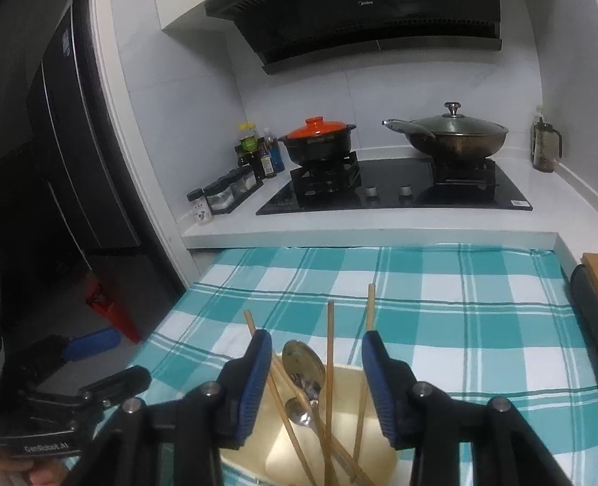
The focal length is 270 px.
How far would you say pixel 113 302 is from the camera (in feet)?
4.77

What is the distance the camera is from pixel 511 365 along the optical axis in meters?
0.27

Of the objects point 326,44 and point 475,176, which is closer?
point 475,176

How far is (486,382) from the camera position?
0.26 m

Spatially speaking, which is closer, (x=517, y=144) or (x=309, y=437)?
(x=309, y=437)

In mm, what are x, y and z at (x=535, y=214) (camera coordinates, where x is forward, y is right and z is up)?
(451, 544, 80)

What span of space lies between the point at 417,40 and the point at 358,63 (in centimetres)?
25.3

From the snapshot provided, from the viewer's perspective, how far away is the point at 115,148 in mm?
624

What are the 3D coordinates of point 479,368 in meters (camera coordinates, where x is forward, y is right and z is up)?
(0.285, 0.248, -0.169)

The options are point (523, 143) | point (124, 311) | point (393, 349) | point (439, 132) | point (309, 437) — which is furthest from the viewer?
point (124, 311)

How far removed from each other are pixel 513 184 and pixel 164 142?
104.7cm

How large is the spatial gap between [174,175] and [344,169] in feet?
1.78

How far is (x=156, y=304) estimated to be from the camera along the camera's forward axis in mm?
1075

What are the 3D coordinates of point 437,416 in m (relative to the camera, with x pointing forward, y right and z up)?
(0.063, 0.043, -0.053)

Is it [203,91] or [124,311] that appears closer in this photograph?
[203,91]

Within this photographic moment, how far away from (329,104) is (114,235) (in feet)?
3.30

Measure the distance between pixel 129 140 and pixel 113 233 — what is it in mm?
469

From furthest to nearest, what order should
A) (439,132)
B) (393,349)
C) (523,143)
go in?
(523,143) → (439,132) → (393,349)

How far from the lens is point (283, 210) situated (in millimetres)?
758

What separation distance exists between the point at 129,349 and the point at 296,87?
1912mm

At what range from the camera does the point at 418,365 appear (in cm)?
32.6

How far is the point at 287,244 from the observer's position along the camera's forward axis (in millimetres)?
680

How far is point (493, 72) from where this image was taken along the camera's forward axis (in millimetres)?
654
